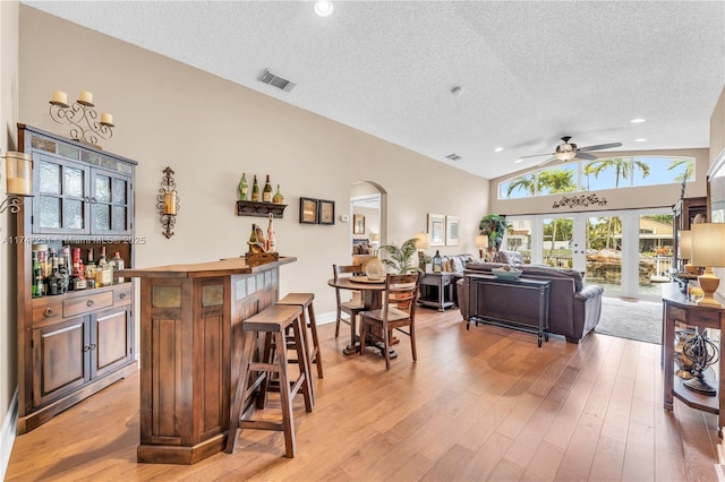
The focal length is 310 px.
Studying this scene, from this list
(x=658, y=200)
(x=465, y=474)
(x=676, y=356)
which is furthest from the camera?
(x=658, y=200)

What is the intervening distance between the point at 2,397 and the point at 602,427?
375 centimetres

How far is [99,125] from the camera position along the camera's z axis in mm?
2826

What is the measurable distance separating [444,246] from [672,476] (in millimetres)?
5691

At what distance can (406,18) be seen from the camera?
276cm

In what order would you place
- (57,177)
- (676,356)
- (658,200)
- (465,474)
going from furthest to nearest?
1. (658,200)
2. (676,356)
3. (57,177)
4. (465,474)

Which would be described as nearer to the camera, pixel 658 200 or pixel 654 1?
pixel 654 1

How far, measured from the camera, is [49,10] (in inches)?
99.9

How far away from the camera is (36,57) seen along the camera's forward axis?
98.3 inches

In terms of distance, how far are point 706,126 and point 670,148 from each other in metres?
1.75

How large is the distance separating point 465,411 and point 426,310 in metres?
3.28

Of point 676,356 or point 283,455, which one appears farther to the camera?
point 676,356

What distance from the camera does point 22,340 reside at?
6.54ft

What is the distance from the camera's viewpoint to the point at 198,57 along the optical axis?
10.5 feet

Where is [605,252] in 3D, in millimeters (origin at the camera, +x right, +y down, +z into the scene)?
(5681, 278, 7184)

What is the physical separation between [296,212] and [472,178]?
18.4 ft

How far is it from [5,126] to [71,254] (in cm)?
112

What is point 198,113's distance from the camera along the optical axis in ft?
11.2

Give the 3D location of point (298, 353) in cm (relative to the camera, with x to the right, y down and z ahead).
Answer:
(-45, 79, 216)

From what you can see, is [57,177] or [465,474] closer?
[465,474]

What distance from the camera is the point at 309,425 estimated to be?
210cm

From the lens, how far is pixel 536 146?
620 cm

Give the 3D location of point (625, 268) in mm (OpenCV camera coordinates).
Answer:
(5903, 622, 6887)
